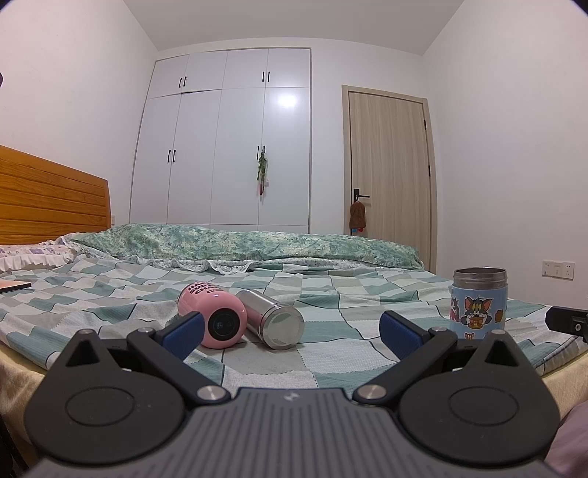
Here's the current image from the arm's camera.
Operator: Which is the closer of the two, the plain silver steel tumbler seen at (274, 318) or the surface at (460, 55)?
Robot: plain silver steel tumbler seen at (274, 318)
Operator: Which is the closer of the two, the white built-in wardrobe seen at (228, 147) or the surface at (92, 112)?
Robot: surface at (92, 112)
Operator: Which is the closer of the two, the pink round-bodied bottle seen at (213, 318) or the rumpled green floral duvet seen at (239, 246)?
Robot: pink round-bodied bottle
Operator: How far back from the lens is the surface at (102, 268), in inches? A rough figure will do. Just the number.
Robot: 32
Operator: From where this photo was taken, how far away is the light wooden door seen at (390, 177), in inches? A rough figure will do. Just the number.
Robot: 90
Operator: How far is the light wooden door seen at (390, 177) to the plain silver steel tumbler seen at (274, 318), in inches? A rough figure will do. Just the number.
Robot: 89
